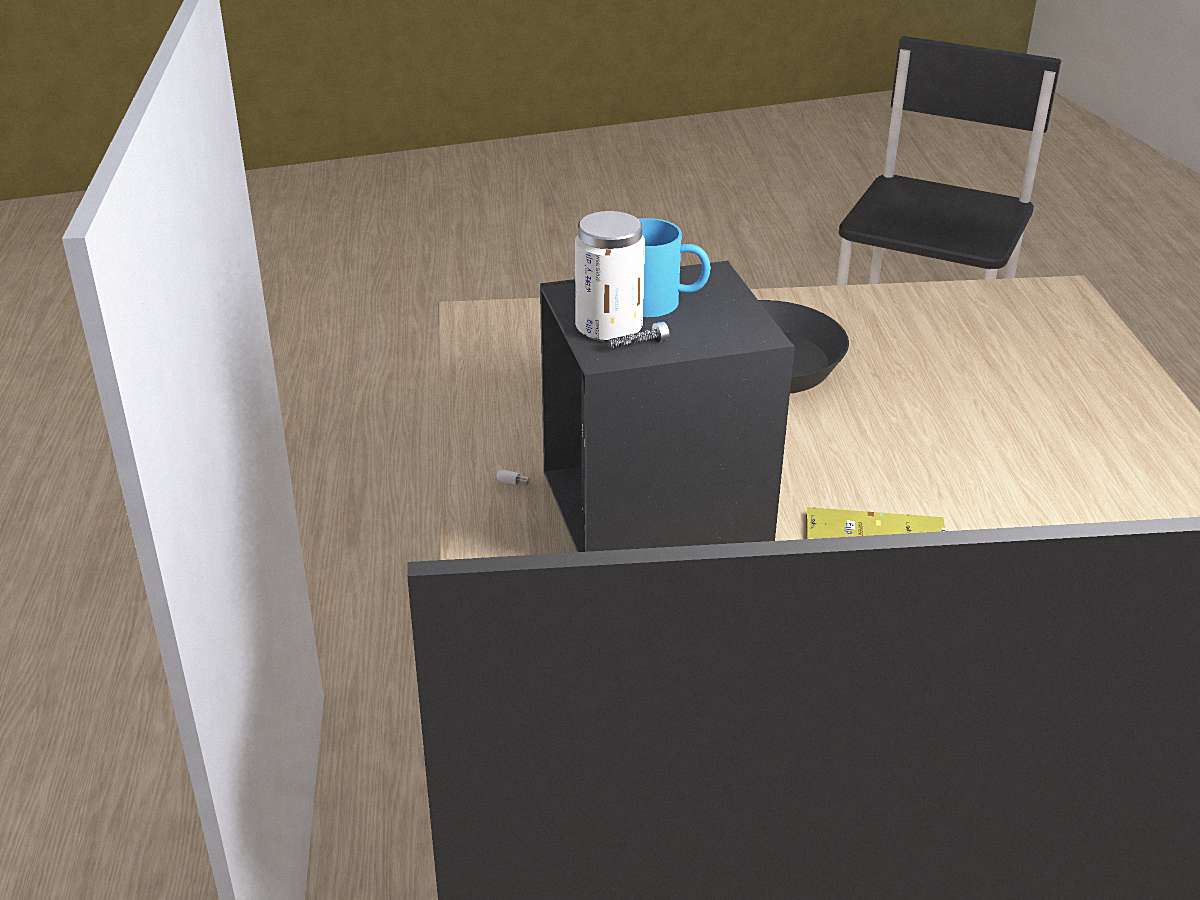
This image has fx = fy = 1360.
From where the camera stands, is the plug seen at (512,478) or the bolt seen at (653,333) closer? Reply in plain English.
Answer: Comparing how far the plug seen at (512,478) and the bolt seen at (653,333) are from the camera, the nearer is the bolt.
How far is the jar seen at (609,275) located from the plug seen at (512,478)? Reply in plain English.
Answer: The 3D distance between the jar seen at (609,275) and the plug seen at (512,478) comes to 0.41 metres.
Please tell me the depth of the jar seen at (609,275) as seen from the camera. Reply in plain English.
Answer: From the lens, the jar seen at (609,275) is about 1.54 metres away.
What's the camera's distance to the point at (104,649)? Reply in plain English.
Answer: The picture puts the point at (104,649) at a depth of 2.90 metres.
1 metre — is the point at (576,458) closer than that to the camera? Yes or no?
Answer: no
In this picture, how far from the camera is the point at (709,830)? Reply in plain English.
Answer: The picture puts the point at (709,830) at a depth of 1.44 metres.
